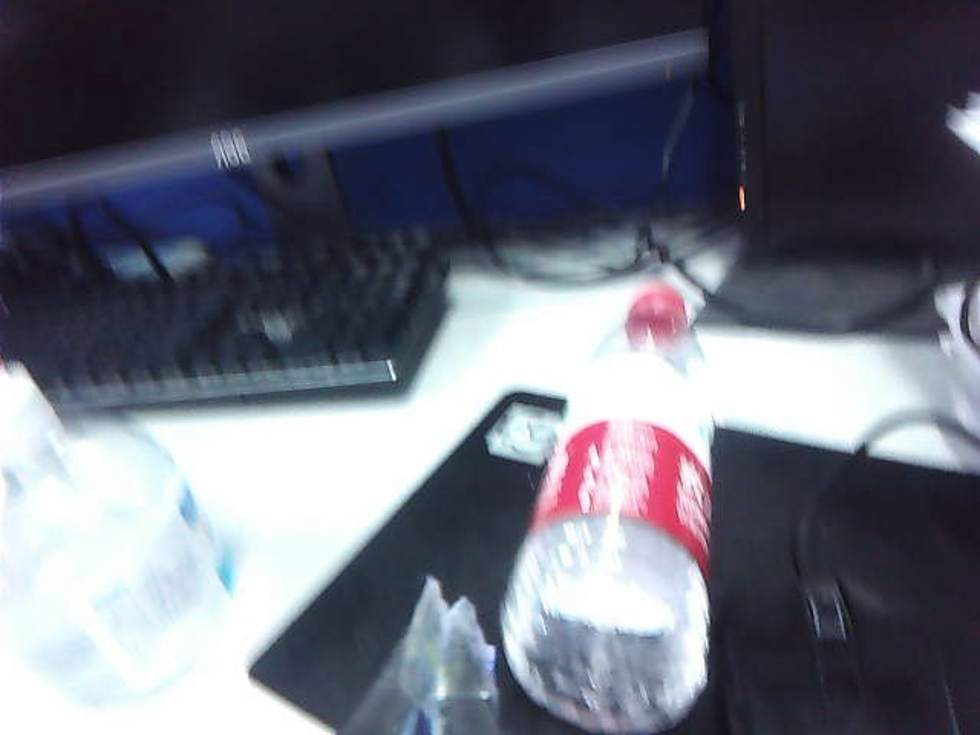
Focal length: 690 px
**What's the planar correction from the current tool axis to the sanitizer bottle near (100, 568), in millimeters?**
Left by 139 mm, then down by 115 mm.

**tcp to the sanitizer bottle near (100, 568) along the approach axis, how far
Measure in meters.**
About 0.114 m.

